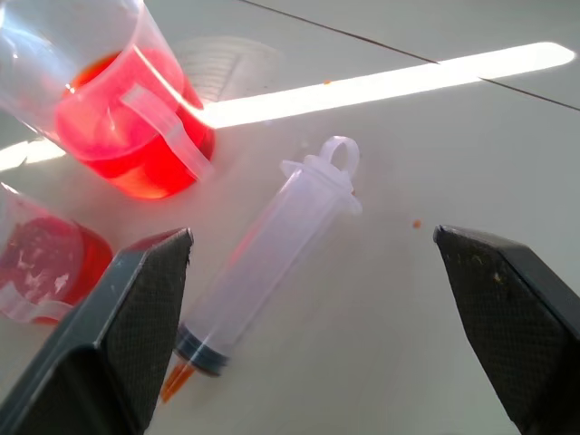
Query: If I'm looking through this camera, how far away is the spot at pixel (122,280)?
Result: 6.5 centimeters
Query: If I'm looking through this camera, how far away is the spot at pixel (66,129)?
Result: 19.6 centimeters
Query: If I'm looking through this camera, how far away is the spot at pixel (536,411)?
Result: 6.3 centimeters
Query: If I'm looking through this camera, how far away is the spot at pixel (168,360)?
Result: 8.0 centimeters
Query: If I'm looking through this camera, how far away is the spot at pixel (470,282)?
Result: 8.4 centimeters
Query: If I'm looking through this camera, how far away is the spot at pixel (98,246)?
Result: 23.5 centimeters
Query: Please report the distance between the lens and the spot at pixel (135,168).
Result: 22.7 centimeters
